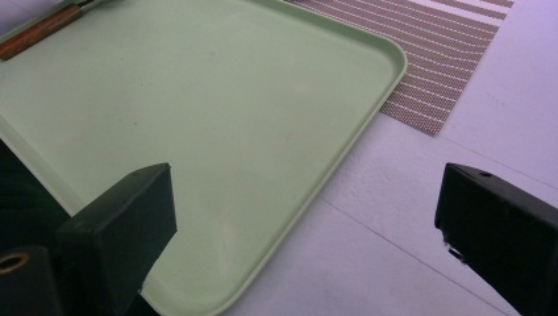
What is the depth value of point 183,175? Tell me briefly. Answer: Roughly 20.9 cm from the viewpoint.
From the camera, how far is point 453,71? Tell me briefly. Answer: 24.1 cm, roughly.
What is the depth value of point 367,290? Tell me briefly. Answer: About 16.2 cm.
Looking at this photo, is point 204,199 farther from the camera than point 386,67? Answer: No.
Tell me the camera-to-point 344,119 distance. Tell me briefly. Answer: Its depth is about 22.2 cm.
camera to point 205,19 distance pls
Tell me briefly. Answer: Around 30.8 cm.
